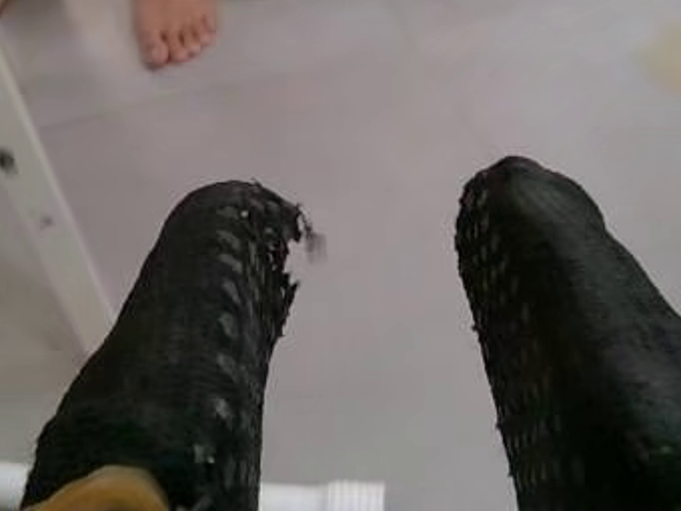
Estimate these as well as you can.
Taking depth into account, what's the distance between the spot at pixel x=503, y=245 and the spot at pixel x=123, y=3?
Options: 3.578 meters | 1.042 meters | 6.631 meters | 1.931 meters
1.042 meters

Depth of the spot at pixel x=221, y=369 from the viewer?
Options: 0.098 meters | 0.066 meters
0.066 meters

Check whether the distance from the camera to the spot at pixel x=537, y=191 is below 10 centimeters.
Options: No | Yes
Yes

